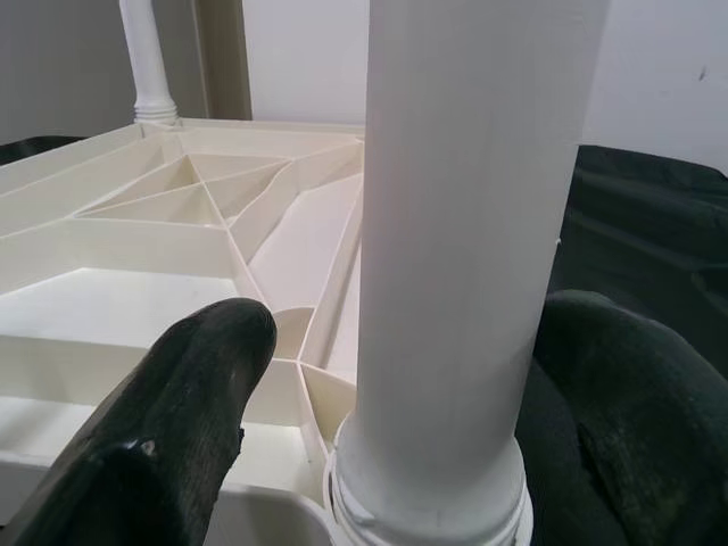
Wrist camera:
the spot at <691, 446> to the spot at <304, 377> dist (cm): 12.2
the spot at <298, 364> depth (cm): 16.3
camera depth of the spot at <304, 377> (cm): 16.2
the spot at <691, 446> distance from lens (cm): 5.8
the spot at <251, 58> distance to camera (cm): 57.8
